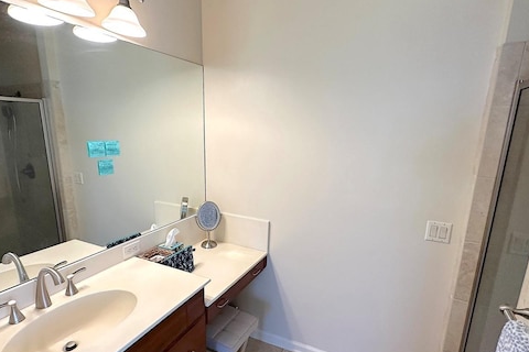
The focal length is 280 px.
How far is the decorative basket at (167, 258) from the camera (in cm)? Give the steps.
Edges: (138, 255), (193, 270)
Physical size ≈ 32.4 cm
Size in pixels = √((193 - 138)² + (270 - 255)²) = 57 px
Distance = focal length · physical size / size in pixels = 280 · 32.4 / 57 = 159.2 cm
